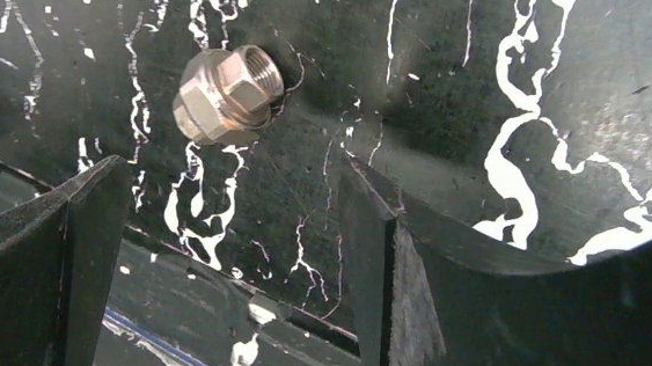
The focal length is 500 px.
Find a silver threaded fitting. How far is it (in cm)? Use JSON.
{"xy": [228, 95], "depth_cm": 19.8}
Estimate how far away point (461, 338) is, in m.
0.062
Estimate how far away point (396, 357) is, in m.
0.089
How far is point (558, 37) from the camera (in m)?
0.172
